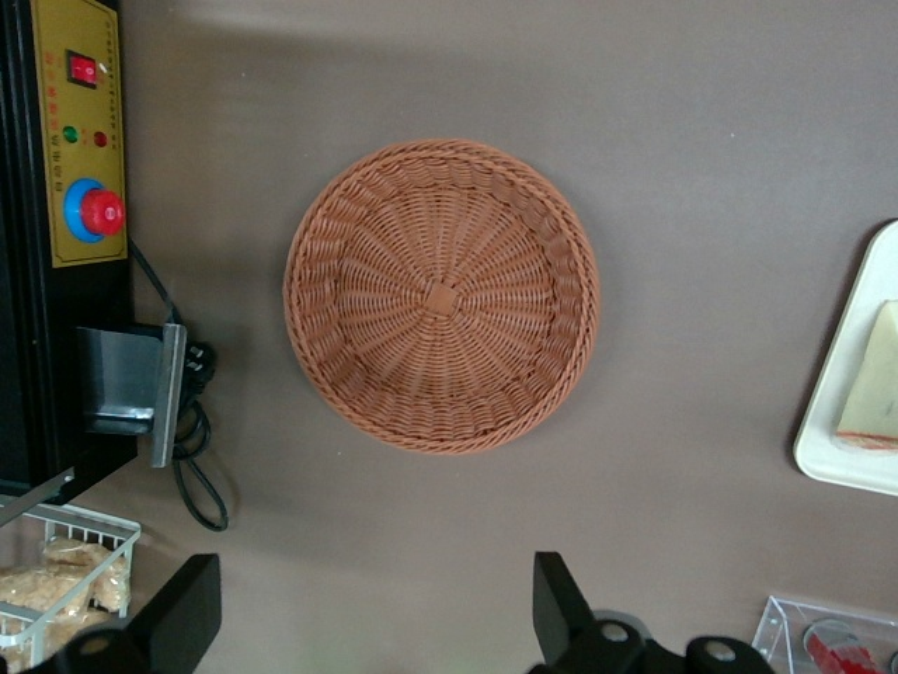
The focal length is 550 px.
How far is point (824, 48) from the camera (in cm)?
46.9
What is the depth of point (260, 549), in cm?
64.9
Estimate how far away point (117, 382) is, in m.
0.541
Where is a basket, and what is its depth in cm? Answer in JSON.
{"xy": [441, 281], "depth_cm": 53.2}
